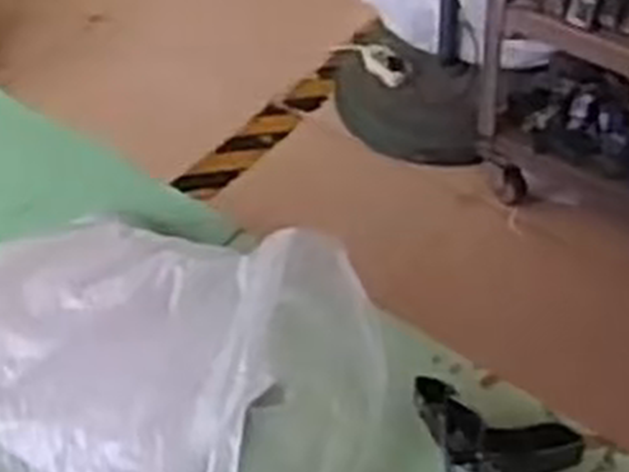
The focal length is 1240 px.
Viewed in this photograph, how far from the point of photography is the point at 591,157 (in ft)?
7.450

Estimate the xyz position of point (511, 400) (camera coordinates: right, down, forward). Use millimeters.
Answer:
(177, 148, 1104)

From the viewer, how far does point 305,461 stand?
1067 mm

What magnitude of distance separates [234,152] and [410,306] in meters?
0.487

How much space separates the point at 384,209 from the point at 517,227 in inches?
11.30

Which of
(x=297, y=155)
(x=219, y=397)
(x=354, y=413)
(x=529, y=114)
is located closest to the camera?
(x=219, y=397)

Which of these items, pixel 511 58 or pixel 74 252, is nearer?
pixel 74 252

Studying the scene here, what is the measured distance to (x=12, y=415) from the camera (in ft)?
3.449

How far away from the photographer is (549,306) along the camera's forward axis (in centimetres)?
247.4

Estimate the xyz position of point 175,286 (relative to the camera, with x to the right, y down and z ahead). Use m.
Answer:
(-0.120, 0.045, 1.076)

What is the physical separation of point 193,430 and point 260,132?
5.406 ft

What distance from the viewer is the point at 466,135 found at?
7.986 feet

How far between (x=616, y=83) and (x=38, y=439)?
1.488 meters

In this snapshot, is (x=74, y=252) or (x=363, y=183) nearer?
(x=74, y=252)

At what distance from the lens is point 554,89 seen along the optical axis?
2.302 meters

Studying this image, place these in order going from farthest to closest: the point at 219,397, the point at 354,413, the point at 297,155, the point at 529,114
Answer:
the point at 297,155, the point at 529,114, the point at 354,413, the point at 219,397

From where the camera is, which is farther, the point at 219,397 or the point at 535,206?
the point at 535,206

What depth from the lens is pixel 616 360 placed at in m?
2.440

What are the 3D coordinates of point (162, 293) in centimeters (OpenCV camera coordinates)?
(-13.1, 5.0, 107.1)

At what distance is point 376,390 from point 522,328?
1473 millimetres

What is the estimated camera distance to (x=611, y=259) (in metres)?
2.352

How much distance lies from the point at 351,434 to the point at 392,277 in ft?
4.922

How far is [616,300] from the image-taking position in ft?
7.815
